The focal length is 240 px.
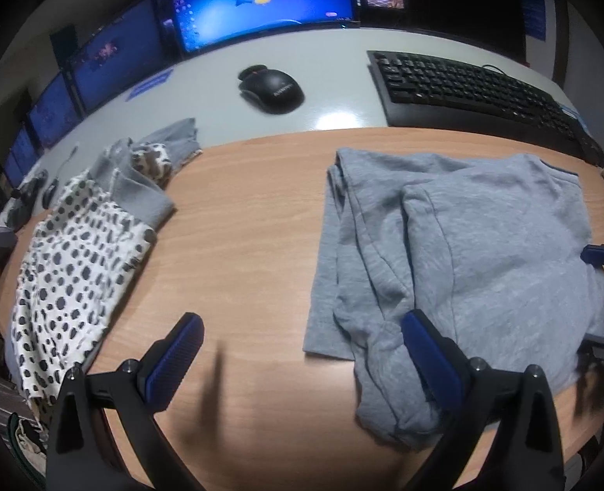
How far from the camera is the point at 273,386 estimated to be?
0.117 m

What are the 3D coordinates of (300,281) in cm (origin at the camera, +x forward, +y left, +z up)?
(15.2, 0.1, -2.3)

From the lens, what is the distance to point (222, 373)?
12.4cm

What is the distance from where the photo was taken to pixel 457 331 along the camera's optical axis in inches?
3.71

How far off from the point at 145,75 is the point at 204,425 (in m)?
0.871

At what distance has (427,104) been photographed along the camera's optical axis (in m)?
0.237

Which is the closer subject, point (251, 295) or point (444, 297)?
point (444, 297)

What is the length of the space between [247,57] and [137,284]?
0.452m

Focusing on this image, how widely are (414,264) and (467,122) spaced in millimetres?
257

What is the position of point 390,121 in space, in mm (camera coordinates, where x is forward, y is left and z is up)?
(244, -105, 148)

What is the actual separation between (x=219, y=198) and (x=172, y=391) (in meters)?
0.178

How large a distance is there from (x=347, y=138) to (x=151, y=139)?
11.32 inches

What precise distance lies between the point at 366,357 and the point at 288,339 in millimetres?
47

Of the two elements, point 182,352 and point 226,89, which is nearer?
point 182,352

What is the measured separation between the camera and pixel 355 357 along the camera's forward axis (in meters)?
0.113

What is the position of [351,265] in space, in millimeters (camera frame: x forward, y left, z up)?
(133, -28, -11)

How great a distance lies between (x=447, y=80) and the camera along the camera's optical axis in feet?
0.784

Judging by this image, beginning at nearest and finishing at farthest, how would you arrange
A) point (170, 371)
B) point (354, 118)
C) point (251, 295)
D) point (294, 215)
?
point (170, 371), point (251, 295), point (294, 215), point (354, 118)

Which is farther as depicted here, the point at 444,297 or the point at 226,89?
the point at 226,89

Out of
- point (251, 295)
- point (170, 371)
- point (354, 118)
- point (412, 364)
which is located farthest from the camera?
point (354, 118)

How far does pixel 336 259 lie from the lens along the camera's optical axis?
14.1cm

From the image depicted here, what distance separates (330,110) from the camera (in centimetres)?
26.9

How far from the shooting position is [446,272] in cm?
10.5
